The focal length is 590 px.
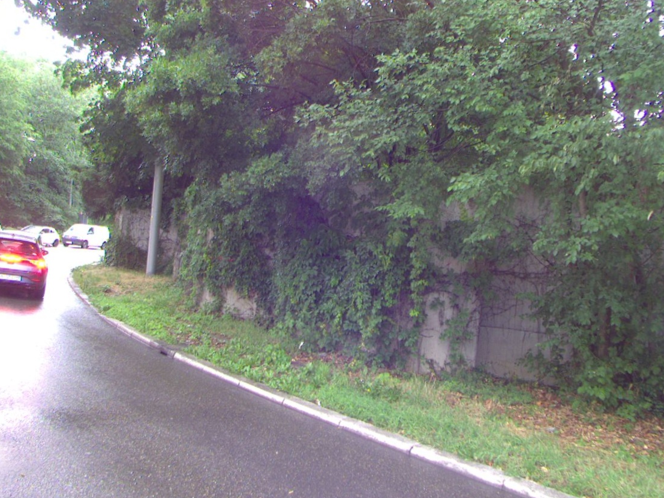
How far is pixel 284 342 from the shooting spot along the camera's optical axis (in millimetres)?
10516

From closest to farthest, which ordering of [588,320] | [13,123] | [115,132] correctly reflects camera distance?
[588,320]
[115,132]
[13,123]

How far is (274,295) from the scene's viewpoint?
11851 millimetres

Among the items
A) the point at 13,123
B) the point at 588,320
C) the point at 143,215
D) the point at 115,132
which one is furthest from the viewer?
the point at 13,123

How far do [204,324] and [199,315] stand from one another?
3.53ft

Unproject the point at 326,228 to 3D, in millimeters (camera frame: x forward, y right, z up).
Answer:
(10041, -95, 335)

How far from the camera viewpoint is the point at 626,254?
7.11 metres

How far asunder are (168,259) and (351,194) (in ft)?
55.0

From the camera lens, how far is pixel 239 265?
44.0ft

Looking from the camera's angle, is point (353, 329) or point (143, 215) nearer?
point (353, 329)

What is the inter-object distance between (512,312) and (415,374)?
2168 mm

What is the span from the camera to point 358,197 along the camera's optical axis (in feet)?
31.4

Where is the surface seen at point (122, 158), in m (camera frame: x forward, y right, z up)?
(24.73, -8.81, 3.64)

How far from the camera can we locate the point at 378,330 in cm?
899

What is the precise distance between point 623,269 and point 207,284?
31.0ft

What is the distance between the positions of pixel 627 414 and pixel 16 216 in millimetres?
65137

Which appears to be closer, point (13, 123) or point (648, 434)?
point (648, 434)

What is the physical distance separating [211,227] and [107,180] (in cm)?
1355

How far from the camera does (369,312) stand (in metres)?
8.98

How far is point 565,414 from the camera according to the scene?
739 cm

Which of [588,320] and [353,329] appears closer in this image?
[588,320]

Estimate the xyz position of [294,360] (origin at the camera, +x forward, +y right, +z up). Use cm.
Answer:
(935, -60, -171)

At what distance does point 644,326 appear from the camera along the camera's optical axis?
7672 millimetres
